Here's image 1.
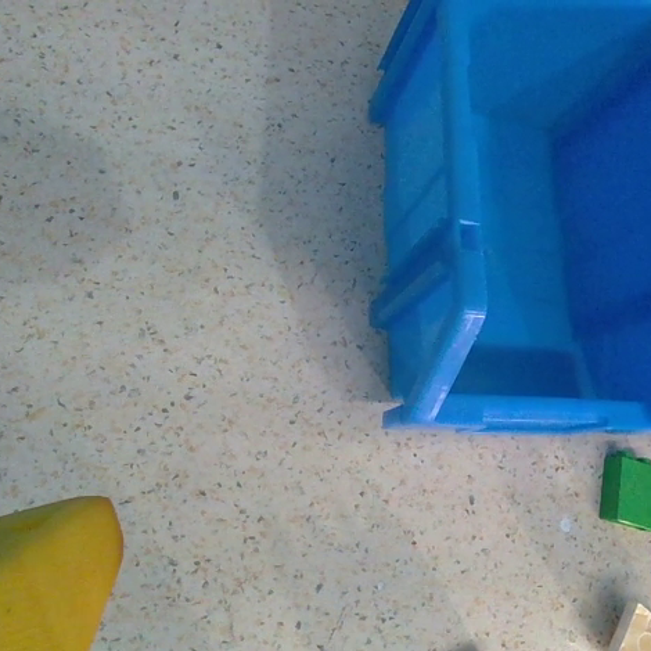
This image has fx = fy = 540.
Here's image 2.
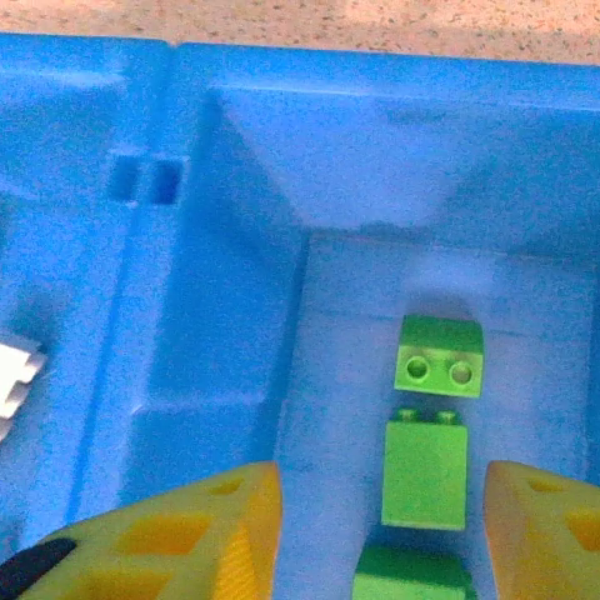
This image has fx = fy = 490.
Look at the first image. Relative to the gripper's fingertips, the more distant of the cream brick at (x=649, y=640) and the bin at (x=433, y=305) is the cream brick.
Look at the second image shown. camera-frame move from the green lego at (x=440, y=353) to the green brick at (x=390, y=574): 1.9 cm to the left, 7.6 cm down and 1.3 cm back
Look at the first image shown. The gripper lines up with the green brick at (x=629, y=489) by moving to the right.
